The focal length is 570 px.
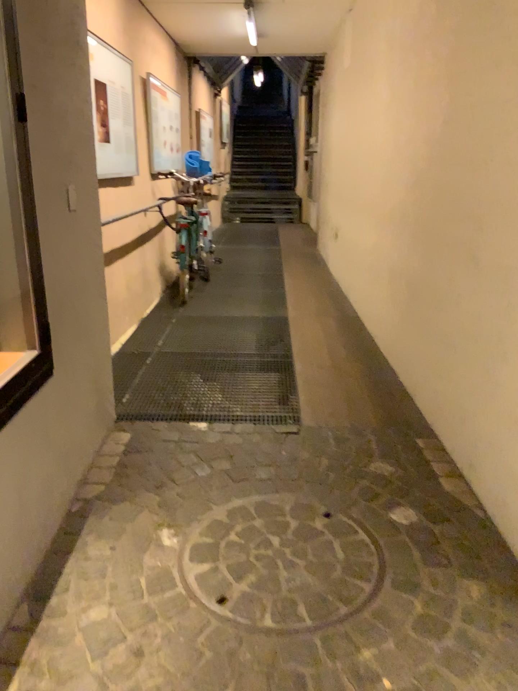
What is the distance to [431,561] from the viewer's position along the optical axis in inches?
72.6

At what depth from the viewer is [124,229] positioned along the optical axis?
4293 mm

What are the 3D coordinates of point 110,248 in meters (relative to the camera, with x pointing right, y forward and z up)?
(-1.03, 4.01, 0.63)

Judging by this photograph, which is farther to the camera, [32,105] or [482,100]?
[482,100]

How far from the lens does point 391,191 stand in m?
3.77

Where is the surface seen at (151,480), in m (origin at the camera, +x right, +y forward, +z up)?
(-0.43, 2.30, -0.57)

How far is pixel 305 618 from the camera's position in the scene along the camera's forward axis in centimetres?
161

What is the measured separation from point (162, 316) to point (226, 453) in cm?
245

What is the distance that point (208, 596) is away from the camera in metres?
1.69

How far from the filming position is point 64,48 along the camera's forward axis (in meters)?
1.87

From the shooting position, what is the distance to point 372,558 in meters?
1.85

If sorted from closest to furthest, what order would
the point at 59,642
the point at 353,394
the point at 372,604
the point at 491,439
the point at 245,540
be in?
the point at 59,642
the point at 372,604
the point at 245,540
the point at 491,439
the point at 353,394

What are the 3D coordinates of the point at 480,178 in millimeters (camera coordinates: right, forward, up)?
(858, 2213, 616)

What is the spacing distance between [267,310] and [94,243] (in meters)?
2.81

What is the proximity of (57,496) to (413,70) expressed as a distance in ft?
9.51

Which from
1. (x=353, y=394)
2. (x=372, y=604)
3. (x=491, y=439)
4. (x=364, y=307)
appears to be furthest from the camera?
(x=364, y=307)

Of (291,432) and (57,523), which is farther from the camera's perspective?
(291,432)

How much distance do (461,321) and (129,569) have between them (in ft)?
5.27

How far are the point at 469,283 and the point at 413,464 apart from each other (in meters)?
0.79

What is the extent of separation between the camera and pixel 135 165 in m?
4.56

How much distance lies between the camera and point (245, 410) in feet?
9.77

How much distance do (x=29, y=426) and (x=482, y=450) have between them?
160 centimetres

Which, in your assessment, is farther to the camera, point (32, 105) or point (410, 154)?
point (410, 154)
